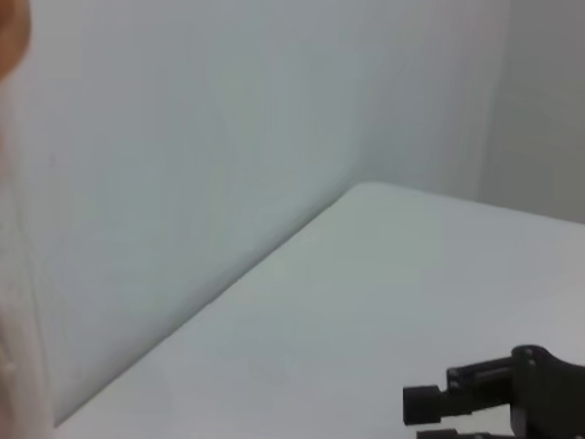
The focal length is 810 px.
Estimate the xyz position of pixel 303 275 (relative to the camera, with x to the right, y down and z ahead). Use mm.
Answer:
(8, 44, 645)

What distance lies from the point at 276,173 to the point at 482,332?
0.661 ft

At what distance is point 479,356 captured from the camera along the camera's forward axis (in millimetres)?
559

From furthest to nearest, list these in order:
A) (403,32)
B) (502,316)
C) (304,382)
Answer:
(403,32), (502,316), (304,382)

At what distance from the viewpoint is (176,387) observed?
505mm

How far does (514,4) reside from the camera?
1.07 meters

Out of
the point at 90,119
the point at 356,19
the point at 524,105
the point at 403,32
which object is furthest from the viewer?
the point at 524,105

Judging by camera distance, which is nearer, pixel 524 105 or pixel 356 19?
pixel 356 19

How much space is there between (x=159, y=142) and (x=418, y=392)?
23.0 centimetres

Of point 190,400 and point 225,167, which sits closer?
point 190,400

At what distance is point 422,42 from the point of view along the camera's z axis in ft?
2.83

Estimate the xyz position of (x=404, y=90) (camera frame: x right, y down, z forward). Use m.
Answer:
(0.115, -0.133, 0.855)

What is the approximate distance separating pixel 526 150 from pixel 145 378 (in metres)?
0.76

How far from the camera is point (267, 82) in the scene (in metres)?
0.61

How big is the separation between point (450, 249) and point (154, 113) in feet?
1.02

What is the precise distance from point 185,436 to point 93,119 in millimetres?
188

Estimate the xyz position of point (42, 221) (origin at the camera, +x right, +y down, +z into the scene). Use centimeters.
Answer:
(-13.5, 0.1, 43.5)

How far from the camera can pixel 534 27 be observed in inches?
41.79

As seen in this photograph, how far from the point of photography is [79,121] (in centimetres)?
44.2

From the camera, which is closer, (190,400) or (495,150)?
(190,400)

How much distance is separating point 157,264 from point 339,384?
14.3cm

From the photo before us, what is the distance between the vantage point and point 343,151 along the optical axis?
76.1cm

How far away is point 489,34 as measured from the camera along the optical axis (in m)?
1.05
